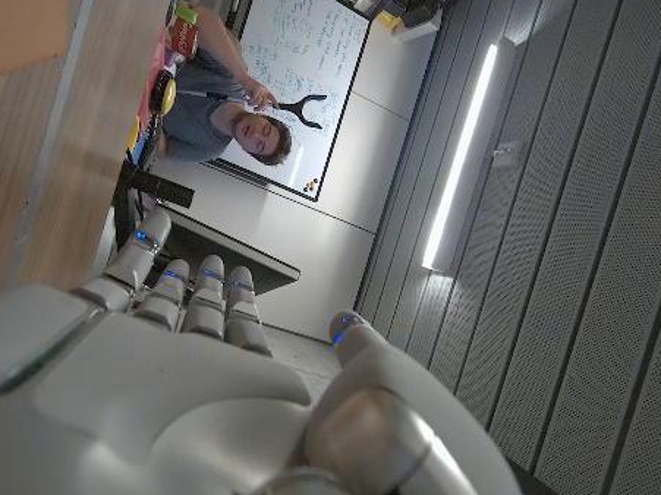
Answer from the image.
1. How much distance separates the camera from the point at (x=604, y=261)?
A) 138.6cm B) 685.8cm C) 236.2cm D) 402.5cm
A
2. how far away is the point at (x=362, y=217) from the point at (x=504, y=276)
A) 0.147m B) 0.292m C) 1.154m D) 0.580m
C
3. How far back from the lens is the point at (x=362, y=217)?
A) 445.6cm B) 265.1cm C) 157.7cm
B
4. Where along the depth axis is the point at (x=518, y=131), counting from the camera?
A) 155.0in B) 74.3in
B
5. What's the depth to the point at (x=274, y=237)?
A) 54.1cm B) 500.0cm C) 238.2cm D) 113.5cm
C
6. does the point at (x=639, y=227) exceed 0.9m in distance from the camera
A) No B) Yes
B
